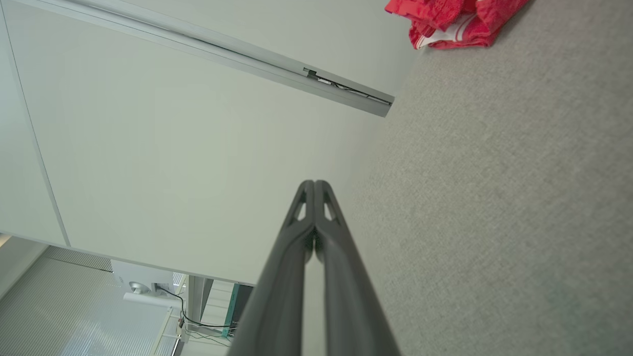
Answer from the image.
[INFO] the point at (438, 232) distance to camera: 22 cm
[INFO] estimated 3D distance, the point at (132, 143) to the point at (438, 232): 90 cm
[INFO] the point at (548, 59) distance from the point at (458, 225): 13 cm
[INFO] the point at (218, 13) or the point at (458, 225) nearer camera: the point at (458, 225)
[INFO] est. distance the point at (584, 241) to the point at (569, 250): 1 cm
